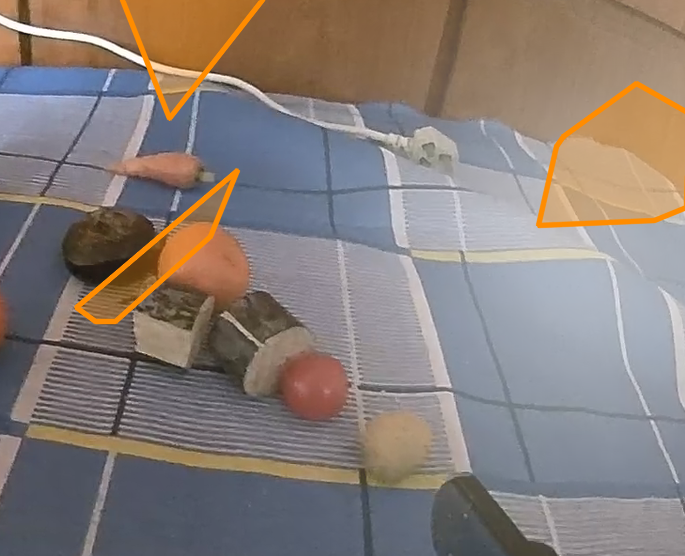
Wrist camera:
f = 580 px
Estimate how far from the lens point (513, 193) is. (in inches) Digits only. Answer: 17.4
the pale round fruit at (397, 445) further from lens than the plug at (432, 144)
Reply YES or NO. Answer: NO
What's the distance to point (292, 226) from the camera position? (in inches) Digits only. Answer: 12.9
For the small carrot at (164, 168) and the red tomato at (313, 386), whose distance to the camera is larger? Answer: small carrot
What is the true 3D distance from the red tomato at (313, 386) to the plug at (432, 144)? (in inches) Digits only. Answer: 10.2
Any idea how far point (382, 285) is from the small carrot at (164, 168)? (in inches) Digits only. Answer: 5.7
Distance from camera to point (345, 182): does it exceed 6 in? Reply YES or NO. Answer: YES
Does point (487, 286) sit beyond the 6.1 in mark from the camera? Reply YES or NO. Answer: YES
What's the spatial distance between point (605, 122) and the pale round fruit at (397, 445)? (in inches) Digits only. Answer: 19.6
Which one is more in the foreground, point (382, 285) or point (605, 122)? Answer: point (382, 285)
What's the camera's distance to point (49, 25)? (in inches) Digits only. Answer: 17.1
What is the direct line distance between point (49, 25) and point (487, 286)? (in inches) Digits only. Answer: 16.7
